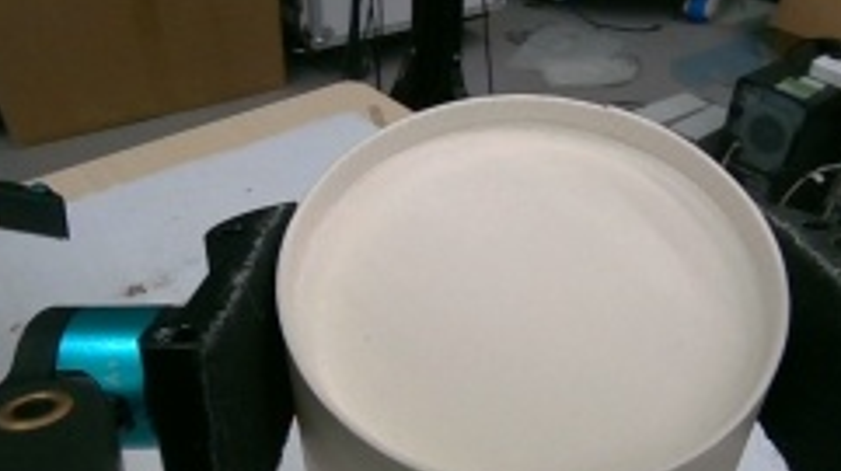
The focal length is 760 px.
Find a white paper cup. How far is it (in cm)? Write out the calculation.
Pixel: (532, 277)
Edge pixels: (298, 408), (755, 408)
Span in pixels = 755 − 298 = 457 px
Actual span ≈ 4.8 cm
Depth = focal length × actual span / span in pixels = 760 × 4.8 / 457 = 8.0 cm
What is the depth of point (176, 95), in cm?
205.5
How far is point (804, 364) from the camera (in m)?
0.089
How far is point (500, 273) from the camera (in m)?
0.089
